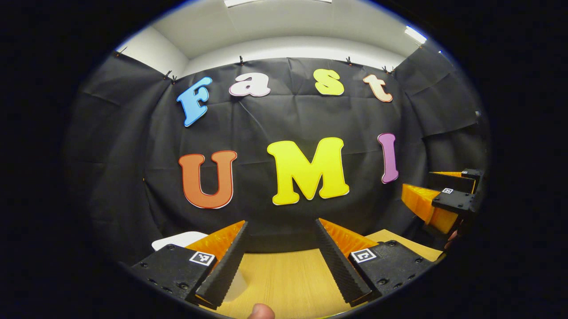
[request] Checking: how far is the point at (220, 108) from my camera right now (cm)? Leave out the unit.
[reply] 57.6
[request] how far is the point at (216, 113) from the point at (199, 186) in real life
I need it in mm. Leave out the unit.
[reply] 384
